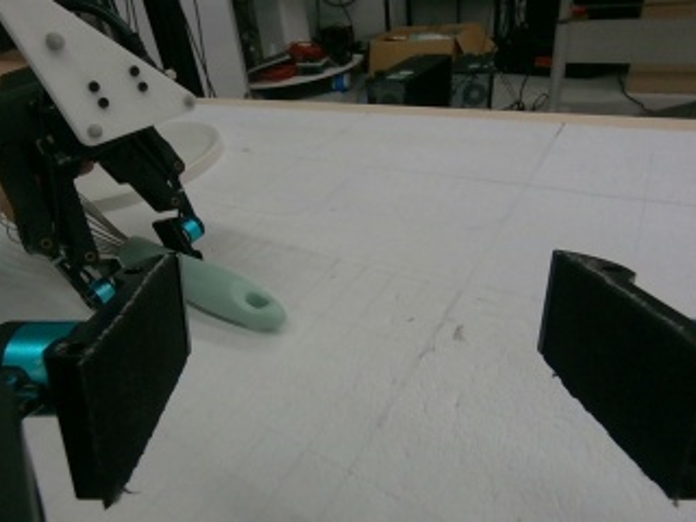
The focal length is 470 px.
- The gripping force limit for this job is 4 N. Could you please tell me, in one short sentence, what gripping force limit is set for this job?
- The gripping force limit is 4 N.
- Let me check the distance from the handle @ (229,296) to the spot at (333,79). A rough figure will do. Reply in plain English.
- The real-world distance between the handle @ (229,296) and the spot at (333,79) is approximately 286 centimeters.
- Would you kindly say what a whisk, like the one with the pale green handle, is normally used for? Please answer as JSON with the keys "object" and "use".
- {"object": "whisk", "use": "beating or mixing food ingredients"}
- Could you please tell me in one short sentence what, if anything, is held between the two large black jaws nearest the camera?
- Nothing is held between the two large black jaws.
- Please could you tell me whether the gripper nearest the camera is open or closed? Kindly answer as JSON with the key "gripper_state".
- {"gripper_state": "open"}
- Depth order question: does the spot at (396,440) come after the handle @ (229,296) going away from the camera?
- no
